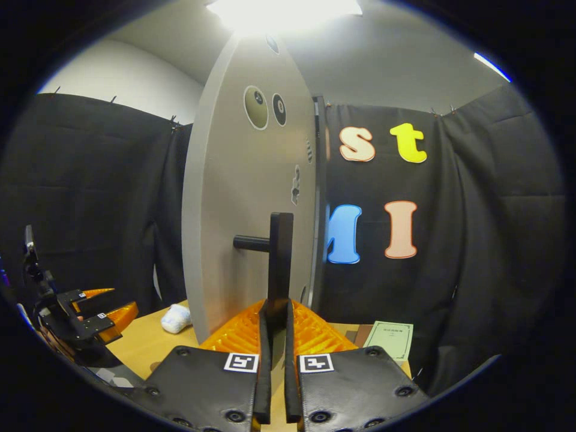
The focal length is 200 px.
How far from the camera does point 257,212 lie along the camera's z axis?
6.04 inches

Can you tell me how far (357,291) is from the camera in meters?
0.729

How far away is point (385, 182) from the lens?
2.506 feet

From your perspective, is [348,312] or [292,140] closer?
[292,140]

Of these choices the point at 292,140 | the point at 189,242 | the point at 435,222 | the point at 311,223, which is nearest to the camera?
the point at 189,242

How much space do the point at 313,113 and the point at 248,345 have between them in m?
0.470

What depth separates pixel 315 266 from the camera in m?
0.393

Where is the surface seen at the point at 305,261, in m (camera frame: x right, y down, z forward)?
(0.032, 0.094, 0.336)

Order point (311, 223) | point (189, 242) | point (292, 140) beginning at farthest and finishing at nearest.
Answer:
point (311, 223) > point (292, 140) > point (189, 242)

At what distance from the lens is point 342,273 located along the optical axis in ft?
2.474

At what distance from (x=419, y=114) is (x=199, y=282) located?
4.076 feet

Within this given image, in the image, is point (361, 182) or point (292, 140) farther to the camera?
point (361, 182)

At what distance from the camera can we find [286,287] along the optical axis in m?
0.120

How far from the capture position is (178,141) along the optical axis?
3.258ft

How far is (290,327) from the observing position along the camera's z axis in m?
0.095

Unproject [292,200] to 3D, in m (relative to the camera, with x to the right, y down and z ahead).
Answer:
(0.006, -0.023, 0.243)

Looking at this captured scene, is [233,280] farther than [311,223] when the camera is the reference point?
No

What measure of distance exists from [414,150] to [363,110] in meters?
0.370

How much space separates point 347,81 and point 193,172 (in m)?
1.295

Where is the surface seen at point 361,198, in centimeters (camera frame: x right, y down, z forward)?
(31.8, -8.7, 78.1)

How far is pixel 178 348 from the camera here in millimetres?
57

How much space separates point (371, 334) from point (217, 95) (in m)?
0.743

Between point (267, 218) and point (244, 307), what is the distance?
89 mm
